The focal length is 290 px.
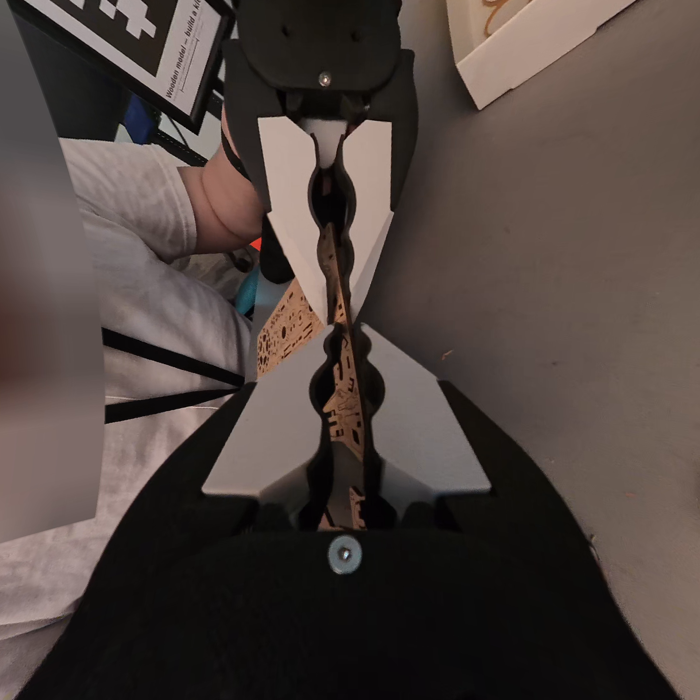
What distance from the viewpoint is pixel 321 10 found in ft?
0.422

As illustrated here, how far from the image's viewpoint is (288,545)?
0.169 ft

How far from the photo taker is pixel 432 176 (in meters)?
0.203

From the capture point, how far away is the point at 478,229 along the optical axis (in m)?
0.170

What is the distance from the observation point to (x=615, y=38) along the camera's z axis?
0.140 metres

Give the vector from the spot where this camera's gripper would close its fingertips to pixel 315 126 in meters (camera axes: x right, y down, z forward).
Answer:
(-0.016, -0.105, 0.001)

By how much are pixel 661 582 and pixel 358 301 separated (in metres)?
0.157

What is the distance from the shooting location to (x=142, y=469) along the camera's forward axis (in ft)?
0.841

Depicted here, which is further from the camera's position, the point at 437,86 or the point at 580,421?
the point at 437,86

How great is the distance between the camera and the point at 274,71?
5.12 inches

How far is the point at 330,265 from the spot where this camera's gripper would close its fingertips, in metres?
0.039

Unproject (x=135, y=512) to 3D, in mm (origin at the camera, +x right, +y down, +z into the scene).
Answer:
(-44, 33, 60)

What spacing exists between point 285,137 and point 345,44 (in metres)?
0.047

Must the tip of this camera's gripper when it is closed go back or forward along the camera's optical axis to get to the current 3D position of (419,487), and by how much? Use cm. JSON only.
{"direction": "back", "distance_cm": 8.8}

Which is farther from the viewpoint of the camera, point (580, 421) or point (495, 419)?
point (495, 419)

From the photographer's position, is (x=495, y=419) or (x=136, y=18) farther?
(x=136, y=18)

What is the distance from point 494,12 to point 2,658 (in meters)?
0.525

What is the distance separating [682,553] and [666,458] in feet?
0.096

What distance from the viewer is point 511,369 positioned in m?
0.142

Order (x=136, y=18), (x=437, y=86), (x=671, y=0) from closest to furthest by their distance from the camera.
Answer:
(x=671, y=0) → (x=437, y=86) → (x=136, y=18)

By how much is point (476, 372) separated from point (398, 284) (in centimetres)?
8.4

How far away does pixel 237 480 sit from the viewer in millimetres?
66

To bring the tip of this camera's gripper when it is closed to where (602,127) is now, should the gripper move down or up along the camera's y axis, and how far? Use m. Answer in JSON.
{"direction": "up", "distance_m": 0.090}

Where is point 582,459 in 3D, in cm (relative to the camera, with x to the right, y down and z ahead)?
(9.3, 4.4, 11.7)

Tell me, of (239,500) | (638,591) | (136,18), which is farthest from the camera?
(136,18)

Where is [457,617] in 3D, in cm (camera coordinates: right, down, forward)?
(1.6, 3.9, 4.3)

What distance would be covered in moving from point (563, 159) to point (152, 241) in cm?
40.2
